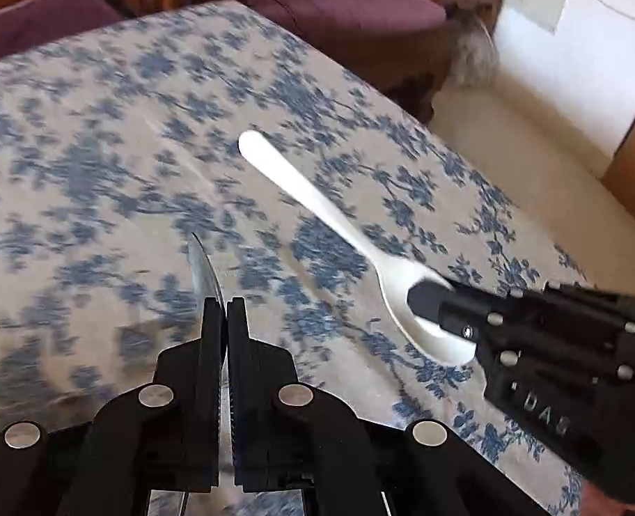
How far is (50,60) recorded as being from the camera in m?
0.412

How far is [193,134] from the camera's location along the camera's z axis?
368mm

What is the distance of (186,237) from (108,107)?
190mm

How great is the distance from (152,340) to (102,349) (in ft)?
0.108

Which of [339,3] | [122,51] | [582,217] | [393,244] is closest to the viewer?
[393,244]

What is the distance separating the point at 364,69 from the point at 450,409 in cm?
84.2

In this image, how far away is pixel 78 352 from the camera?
0.755 feet

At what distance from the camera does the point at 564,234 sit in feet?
3.865

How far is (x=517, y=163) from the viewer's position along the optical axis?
132.9 cm

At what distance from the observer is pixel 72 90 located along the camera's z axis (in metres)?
0.380

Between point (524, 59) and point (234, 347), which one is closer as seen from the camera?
point (234, 347)

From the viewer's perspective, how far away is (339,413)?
81 mm

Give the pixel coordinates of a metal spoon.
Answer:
(206, 267)

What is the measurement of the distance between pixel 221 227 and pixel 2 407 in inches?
7.85

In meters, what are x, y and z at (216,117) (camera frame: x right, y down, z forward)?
(-0.095, -0.135, 0.388)

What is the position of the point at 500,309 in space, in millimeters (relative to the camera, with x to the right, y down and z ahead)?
(83, 25, 180)

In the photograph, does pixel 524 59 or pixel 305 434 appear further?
pixel 524 59

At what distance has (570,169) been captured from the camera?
54.68 inches
